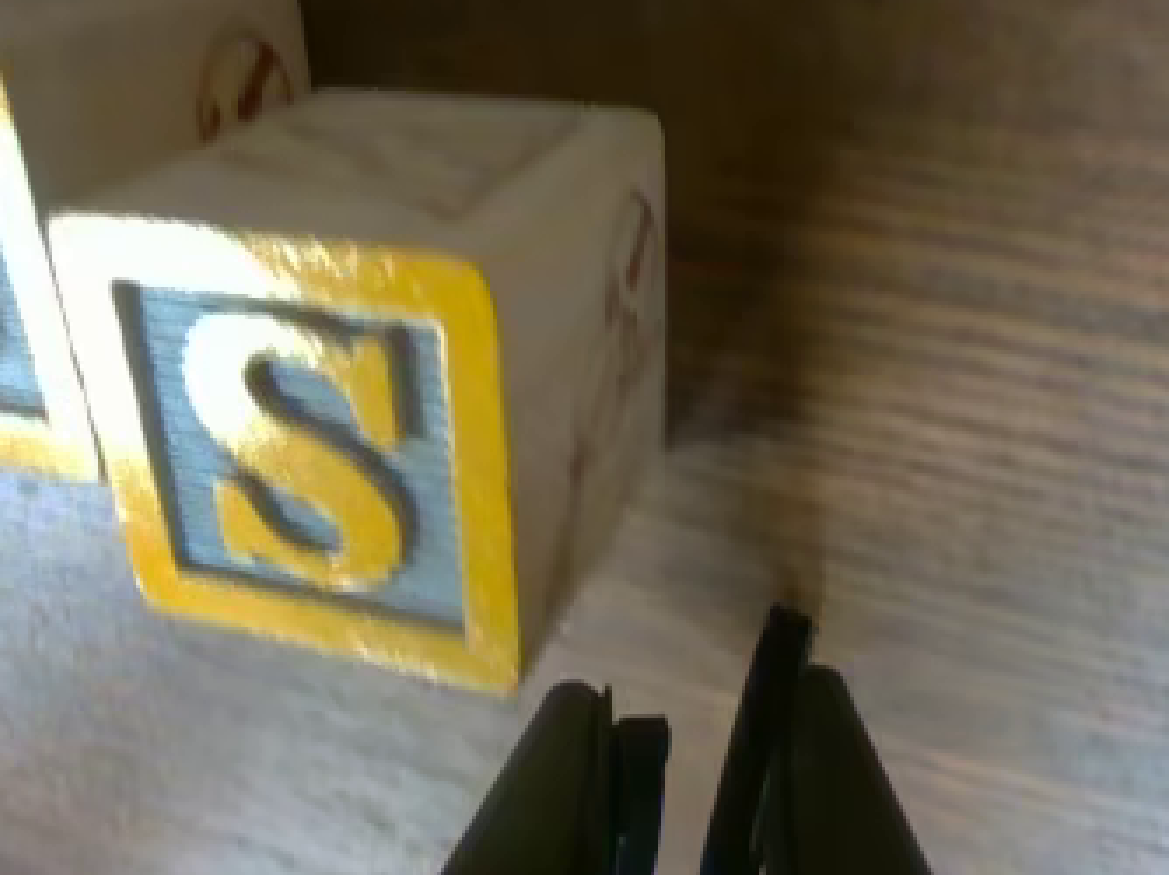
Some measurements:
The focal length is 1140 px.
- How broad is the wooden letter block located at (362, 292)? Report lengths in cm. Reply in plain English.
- Side to side, the width of the wooden letter block located at (362, 292) is about 3.9 centimetres.
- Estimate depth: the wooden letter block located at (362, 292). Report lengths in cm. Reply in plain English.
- The wooden letter block located at (362, 292) is at a depth of 6.0 centimetres.
